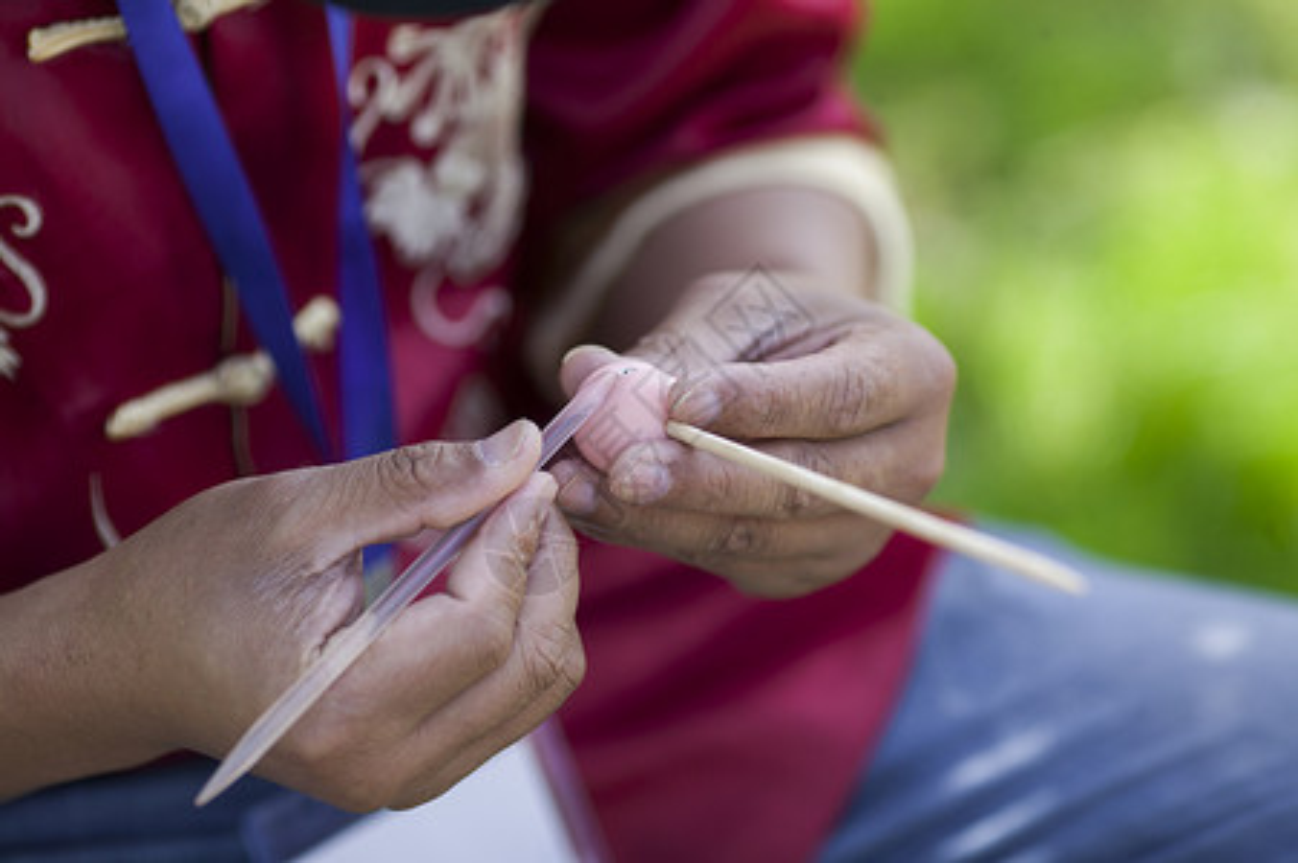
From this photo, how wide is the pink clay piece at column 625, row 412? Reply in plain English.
Somewhere near 1.1 inches.

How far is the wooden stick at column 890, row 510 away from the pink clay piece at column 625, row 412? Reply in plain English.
My estimate is 3.2 inches.

